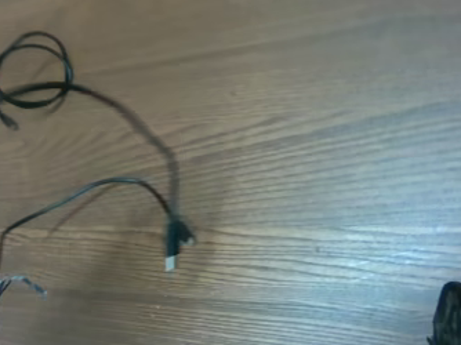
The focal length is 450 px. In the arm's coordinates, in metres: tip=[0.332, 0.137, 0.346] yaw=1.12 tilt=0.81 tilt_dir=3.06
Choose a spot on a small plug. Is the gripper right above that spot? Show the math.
Small plug: pixel (178, 236)
Spot straight below the gripper: (358, 289)
Error right in the image ≈ -0.188 m
Error up in the image ≈ 0.055 m
Image right, in the arm's axes = (cos(yaw), sin(yaw)) = (cos(1.12), sin(1.12)) = (0.436, 0.900)
Image up, in the arm's axes = (-sin(yaw), cos(yaw)) = (-0.900, 0.436)
Move = error right × image right + error up × image up = -0.188 × (0.436, 0.900) + 0.055 × (-0.900, 0.436) = (-0.131, -0.145) m
Target = tip + move = (0.332, 0.137) + (-0.131, -0.145) = (0.201, -0.008) m
Length of the move = √((-0.131)² + (-0.145)²) = 0.195 m
Lined up (within 0.02 m)? 0.195 ≥ 0.02, so no
